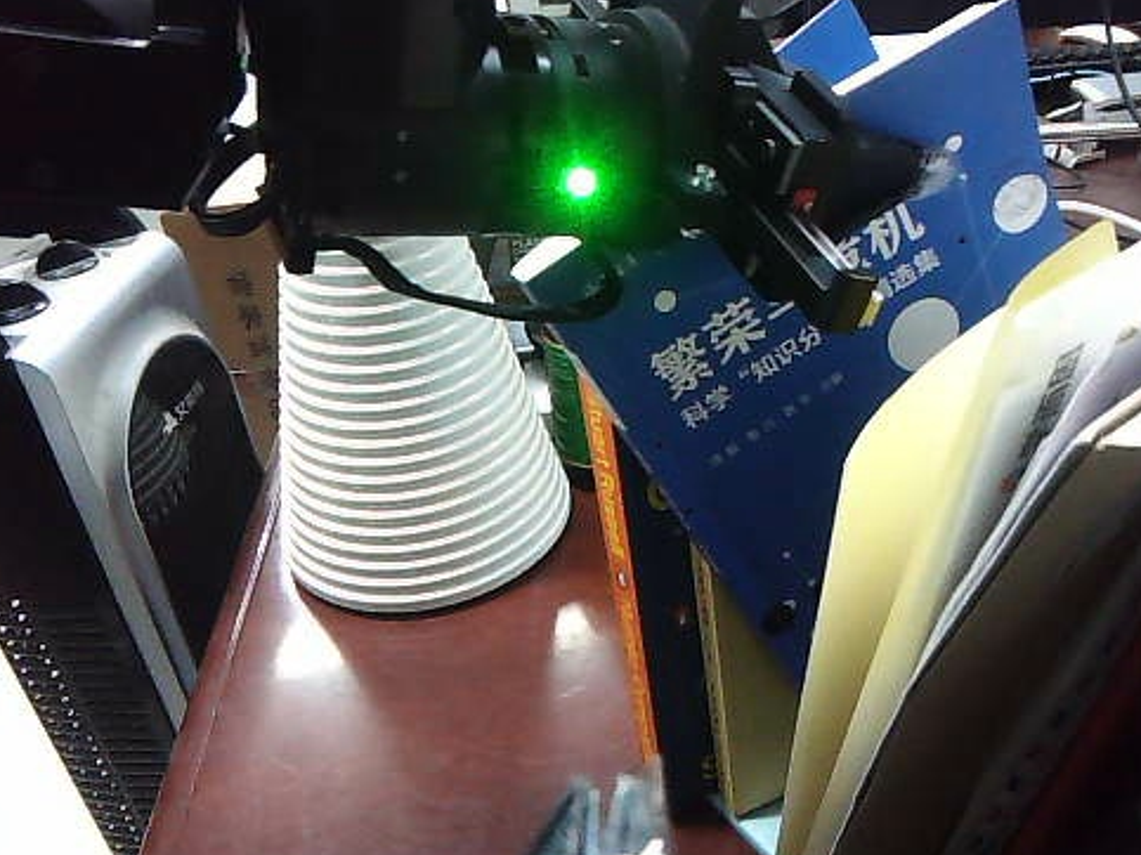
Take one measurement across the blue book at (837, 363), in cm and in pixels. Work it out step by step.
Real size ~ 16.0 cm
Endpoints: (672, 504), (1046, 186)
Apparent size = sqrt((1046 - 672)**2 + (504 - 186)**2) = 491 px
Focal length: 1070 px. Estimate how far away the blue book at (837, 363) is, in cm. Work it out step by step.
Depth = focal length * real size / apparent size = 1070 * 16.0 / 491 = 34.9 cm
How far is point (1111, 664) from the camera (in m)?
0.290
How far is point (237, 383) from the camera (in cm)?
68.7
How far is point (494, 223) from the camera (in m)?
0.260
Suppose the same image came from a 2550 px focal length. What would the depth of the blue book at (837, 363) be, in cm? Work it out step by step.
Depth = focal length * real size / apparent size = 2550 * 16.0 / 491 = 83.1 cm
